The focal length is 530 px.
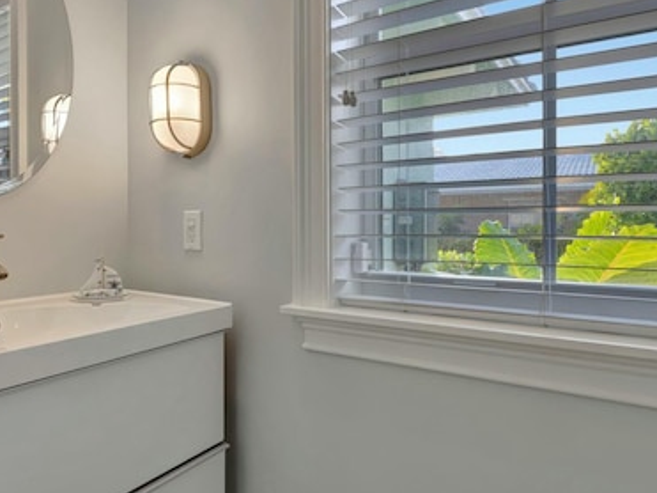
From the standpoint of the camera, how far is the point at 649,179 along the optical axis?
92 centimetres

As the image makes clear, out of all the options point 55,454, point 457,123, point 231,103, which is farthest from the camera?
point 231,103

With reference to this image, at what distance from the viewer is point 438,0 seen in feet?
3.62

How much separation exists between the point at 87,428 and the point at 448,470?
706 millimetres

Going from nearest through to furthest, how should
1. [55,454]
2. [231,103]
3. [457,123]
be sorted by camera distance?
[55,454], [457,123], [231,103]

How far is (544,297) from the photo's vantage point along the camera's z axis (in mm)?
1033

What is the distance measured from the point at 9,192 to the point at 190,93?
0.53 metres

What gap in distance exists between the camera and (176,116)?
1.33m

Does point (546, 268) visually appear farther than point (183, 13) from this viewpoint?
No

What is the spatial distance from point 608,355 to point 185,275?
1.02 m

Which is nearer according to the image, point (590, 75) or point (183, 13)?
point (590, 75)

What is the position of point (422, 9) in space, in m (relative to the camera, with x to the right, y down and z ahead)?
(0.19, -0.50, 1.12)

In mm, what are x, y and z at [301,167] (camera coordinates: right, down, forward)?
(-64, -183, 1222)

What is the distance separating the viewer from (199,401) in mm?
1231

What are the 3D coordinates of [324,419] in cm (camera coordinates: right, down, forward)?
(-1, 40, 125)

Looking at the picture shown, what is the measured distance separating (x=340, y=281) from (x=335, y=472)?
436mm

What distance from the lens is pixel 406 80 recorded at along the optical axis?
116cm

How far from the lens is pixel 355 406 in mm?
1206

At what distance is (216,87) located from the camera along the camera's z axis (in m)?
1.37

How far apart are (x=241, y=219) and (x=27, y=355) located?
2.01ft

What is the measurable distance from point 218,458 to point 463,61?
107 cm

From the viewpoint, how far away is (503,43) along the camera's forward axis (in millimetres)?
1054

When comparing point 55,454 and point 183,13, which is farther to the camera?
point 183,13
